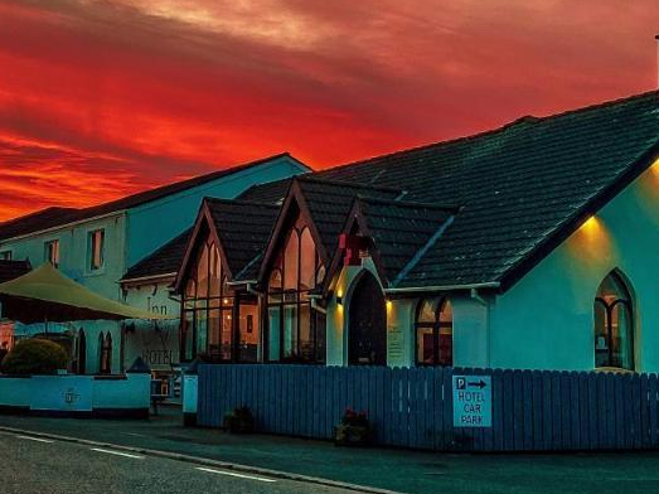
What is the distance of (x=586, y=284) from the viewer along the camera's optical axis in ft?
83.8

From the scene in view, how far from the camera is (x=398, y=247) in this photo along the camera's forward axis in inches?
1050

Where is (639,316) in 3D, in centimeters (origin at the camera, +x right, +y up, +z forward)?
(711, -162, 2645)

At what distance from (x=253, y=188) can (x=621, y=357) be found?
2542 centimetres

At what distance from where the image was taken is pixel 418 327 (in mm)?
25970

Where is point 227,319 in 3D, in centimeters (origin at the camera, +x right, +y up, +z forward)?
(-318, -226, 3459)

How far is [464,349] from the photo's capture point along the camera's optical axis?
24.4 meters

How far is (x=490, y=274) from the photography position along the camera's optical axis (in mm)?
23700

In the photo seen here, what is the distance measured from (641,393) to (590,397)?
158 cm

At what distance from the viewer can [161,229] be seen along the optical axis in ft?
156

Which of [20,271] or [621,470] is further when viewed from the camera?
[20,271]

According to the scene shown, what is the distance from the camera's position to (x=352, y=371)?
21237 mm

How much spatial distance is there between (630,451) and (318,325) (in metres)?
11.0

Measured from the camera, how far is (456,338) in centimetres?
2468

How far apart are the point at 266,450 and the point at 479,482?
16.3 feet

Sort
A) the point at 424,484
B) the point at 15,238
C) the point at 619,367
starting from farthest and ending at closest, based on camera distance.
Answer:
the point at 15,238 > the point at 619,367 > the point at 424,484

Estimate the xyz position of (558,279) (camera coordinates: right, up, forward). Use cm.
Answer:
(502, -71, 2509)

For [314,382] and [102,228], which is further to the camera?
[102,228]

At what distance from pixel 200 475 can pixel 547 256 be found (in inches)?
532

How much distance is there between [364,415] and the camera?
2069 centimetres

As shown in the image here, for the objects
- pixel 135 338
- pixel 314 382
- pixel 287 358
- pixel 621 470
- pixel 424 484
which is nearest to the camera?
pixel 424 484

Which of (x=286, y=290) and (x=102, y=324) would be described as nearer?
(x=286, y=290)

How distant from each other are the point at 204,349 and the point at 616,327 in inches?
555
